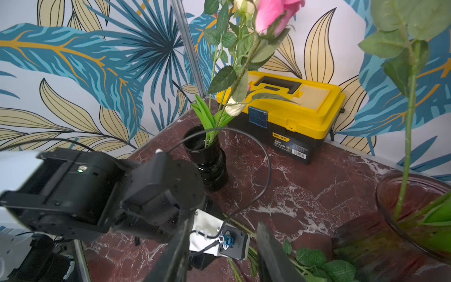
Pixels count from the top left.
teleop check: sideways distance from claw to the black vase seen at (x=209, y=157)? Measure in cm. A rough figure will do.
left by 3 cm
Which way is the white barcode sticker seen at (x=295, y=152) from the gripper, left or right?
right
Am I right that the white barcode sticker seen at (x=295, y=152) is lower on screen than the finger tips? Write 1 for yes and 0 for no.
0
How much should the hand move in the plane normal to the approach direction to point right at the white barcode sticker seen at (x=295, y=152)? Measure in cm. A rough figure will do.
right by 22 cm / down by 16 cm
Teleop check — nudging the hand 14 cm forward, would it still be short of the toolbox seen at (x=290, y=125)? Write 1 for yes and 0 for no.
1
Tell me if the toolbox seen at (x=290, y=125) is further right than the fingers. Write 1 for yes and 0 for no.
1
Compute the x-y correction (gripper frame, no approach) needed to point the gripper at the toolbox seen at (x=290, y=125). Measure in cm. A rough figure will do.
right by 18 cm / down by 7 cm
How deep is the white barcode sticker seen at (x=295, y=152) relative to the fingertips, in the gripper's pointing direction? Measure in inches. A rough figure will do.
approx. 14 in
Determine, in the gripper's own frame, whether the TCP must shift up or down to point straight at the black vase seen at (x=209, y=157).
down
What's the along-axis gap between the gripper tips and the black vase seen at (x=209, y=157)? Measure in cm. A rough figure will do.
approx. 27 cm
